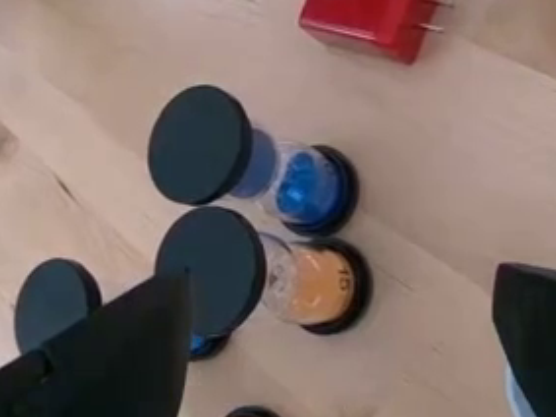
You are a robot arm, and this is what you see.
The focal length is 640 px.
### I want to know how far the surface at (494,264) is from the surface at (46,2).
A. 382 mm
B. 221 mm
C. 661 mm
A.

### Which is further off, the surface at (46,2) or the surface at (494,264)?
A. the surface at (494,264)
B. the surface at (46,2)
B.

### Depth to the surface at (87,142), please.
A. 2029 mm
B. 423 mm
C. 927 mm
B.

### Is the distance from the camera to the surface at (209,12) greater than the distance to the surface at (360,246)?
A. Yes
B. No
A.

